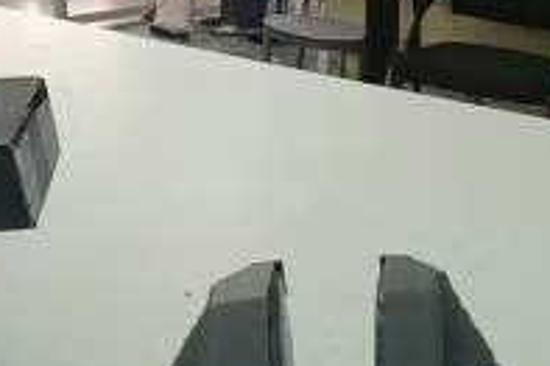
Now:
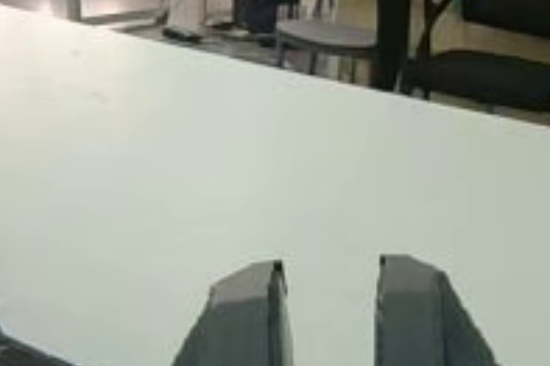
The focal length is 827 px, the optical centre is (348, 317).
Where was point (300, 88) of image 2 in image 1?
[289, 82]
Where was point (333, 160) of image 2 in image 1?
[332, 157]
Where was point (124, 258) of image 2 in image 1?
[115, 266]
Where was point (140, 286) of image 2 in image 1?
[133, 296]
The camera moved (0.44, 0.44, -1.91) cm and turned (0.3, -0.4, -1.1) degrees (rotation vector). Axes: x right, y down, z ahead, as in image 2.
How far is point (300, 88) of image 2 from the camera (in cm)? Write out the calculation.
Same point in image 1: (289, 82)
Lens distortion: small
With the camera's turn undone = (289, 82) rotated by (-0.3, 0.4, 1.1) degrees = (299, 86)
Disparity in y = 86 - 88 = -2 px, too small to triangulate
Depth by eye ~ 56.0 cm
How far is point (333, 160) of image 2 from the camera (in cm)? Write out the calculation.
Same point in image 1: (332, 157)
Lens distortion: small
With the camera's turn undone = (332, 157) rotated by (-0.3, 0.4, 1.1) degrees = (341, 161)
Disparity in x = 341 - 333 = 8 px, too small to triangulate
Depth by eye ~ 44.8 cm
